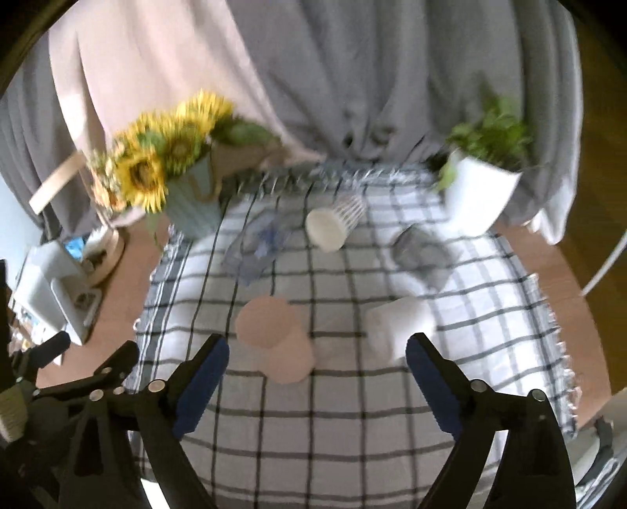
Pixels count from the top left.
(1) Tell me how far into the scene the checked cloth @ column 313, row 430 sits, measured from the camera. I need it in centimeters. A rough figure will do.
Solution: roughly 23cm
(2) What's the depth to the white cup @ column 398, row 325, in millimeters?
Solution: roughly 240mm
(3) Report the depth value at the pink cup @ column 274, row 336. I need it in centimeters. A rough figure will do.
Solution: roughly 20cm
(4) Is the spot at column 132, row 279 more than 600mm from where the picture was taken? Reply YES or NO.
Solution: NO
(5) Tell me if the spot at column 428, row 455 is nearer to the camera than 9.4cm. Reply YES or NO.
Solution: NO
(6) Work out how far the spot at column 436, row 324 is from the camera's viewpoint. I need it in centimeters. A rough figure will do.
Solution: roughly 30cm
